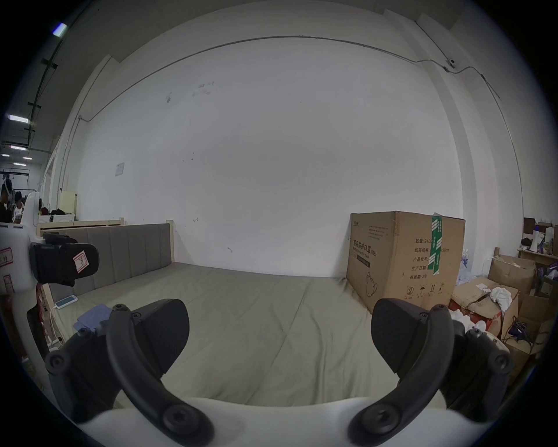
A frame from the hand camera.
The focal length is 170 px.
Find the depth of pixel (336, 133). Round it. 116 cm, roughly.
How far back from the lens is pixel (349, 221)? Round it. 118 cm.
How far is pixel (255, 119) from where the picture was taken? Round it. It's about 122 cm away.
Distance of pixel (249, 131) from the lens? Round it. Roughly 123 cm from the viewpoint.
Please verify whether the lens is less than 90 cm from pixel (394, 157). nope
